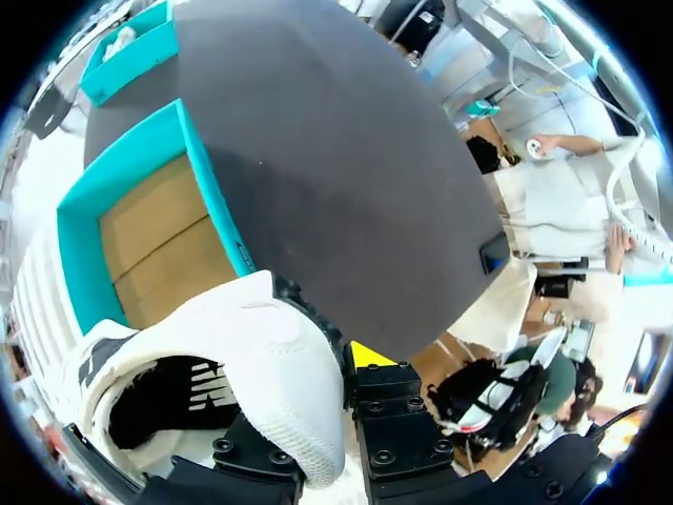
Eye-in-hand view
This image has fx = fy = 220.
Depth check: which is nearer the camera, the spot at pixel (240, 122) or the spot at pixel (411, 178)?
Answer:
the spot at pixel (240, 122)
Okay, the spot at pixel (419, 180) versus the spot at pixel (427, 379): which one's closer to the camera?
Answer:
Going with the spot at pixel (419, 180).
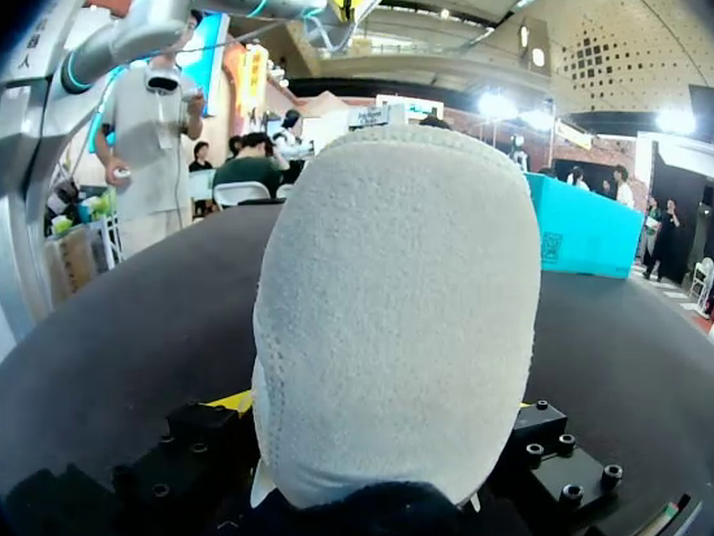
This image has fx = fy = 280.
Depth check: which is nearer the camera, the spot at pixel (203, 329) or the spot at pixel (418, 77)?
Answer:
the spot at pixel (203, 329)
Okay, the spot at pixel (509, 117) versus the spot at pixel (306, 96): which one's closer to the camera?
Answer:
Going with the spot at pixel (509, 117).
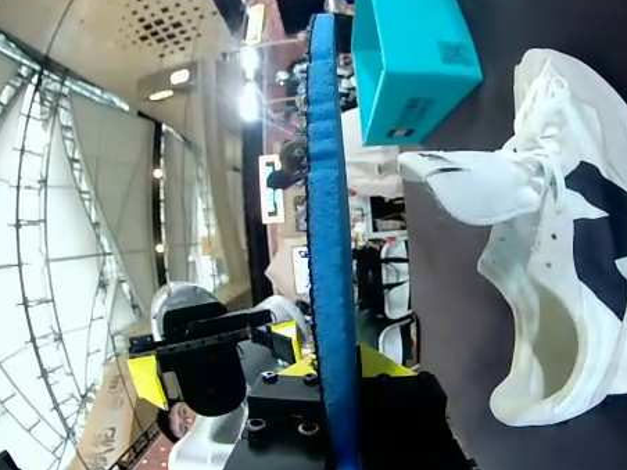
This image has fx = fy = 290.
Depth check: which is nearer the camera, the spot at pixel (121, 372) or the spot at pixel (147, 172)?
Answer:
the spot at pixel (121, 372)
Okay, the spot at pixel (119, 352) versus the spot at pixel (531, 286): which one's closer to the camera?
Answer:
Going with the spot at pixel (531, 286).
